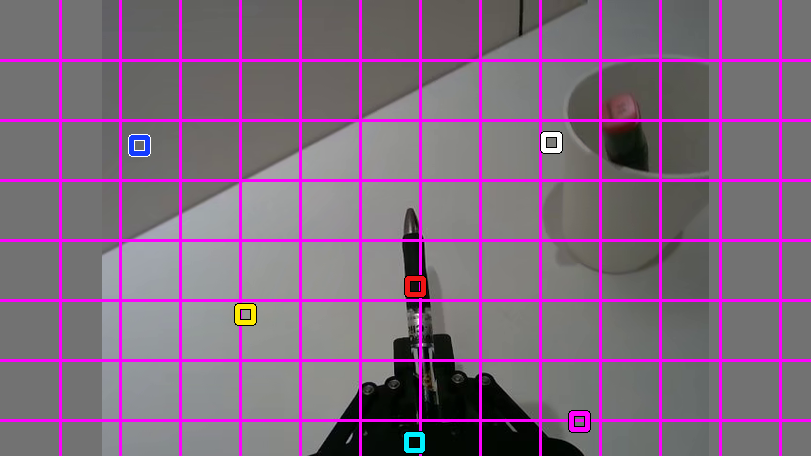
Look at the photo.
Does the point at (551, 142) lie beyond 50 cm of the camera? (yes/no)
no
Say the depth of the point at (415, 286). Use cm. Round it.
18 cm
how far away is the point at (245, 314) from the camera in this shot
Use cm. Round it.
28 cm
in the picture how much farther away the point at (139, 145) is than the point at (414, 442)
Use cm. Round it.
20 cm
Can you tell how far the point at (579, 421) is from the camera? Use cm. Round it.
20 cm
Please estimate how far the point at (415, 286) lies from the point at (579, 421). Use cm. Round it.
12 cm
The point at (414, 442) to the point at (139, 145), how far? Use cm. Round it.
34 cm
